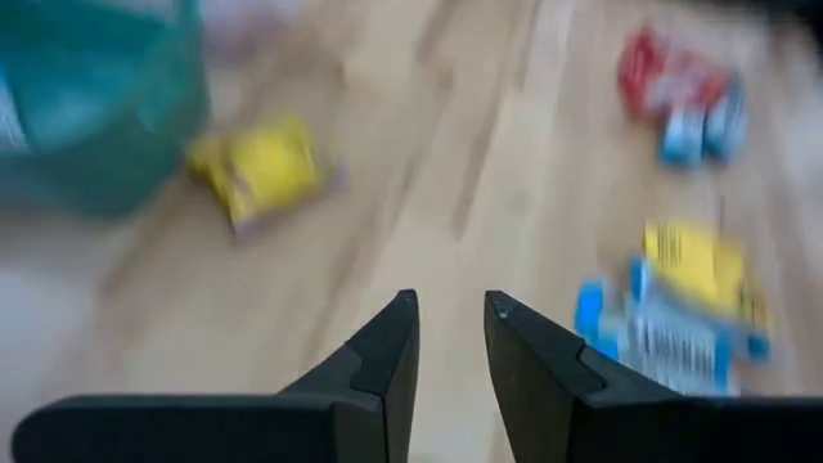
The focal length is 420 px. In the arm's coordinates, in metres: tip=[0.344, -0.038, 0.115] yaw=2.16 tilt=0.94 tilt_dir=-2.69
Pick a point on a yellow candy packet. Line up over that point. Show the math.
Yellow candy packet: pixel (261, 167)
Spot straight below the gripper: (392, 403)
Offset right in the picture ≈ -0.084 m
Offset up in the picture ≈ 0.124 m
Picture right, in the arm's axes = (cos(yaw), sin(yaw)) = (cos(2.16), sin(2.16)) = (-0.556, 0.831)
Picture up, in the arm's axes = (-sin(yaw), cos(yaw)) = (-0.831, -0.556)
Move = offset right × picture right + offset up × picture up = -0.084 × (-0.556, 0.831) + 0.124 × (-0.831, -0.556) = (-0.056, -0.139) m
New position = tip + move = (0.344, -0.038) + (-0.056, -0.139) = (0.288, -0.177) m
Distance to move = √((-0.056)² + (-0.139)²) = 0.150 m
Lined up already (within 0.02 m)? 0.150 ≥ 0.02, so no
